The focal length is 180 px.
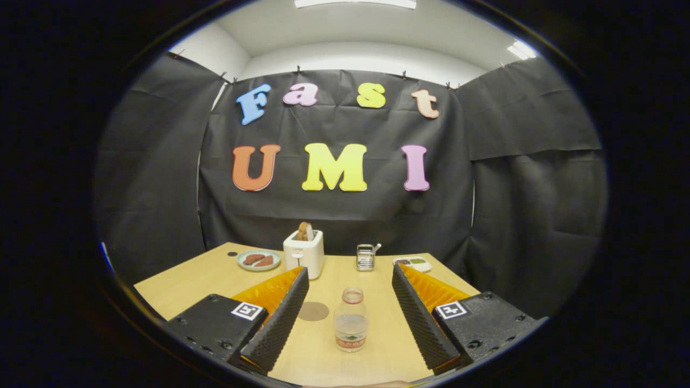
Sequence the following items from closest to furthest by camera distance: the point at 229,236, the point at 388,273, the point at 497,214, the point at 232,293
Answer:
the point at 232,293 < the point at 388,273 < the point at 497,214 < the point at 229,236

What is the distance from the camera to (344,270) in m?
0.64

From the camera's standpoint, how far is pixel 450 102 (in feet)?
3.23

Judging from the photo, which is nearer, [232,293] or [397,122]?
[232,293]

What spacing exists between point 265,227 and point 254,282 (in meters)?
0.47

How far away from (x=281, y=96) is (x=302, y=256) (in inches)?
45.14

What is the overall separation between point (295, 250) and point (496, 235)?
1.06 meters

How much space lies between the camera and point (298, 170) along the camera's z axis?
0.93 meters

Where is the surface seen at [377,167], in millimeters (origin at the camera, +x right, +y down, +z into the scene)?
(149, -203, 940)

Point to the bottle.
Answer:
(351, 320)

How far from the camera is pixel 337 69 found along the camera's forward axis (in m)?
0.98

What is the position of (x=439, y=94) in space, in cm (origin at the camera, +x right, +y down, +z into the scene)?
(69.5, -94.9, 100.0)

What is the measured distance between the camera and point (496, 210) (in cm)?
77.7

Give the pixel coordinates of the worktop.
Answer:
[188,283]

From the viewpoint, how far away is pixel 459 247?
957 millimetres

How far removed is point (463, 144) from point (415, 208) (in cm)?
63.7

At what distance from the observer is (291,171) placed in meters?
0.93

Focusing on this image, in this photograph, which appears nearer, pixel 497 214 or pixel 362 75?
pixel 497 214

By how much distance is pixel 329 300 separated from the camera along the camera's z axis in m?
0.44
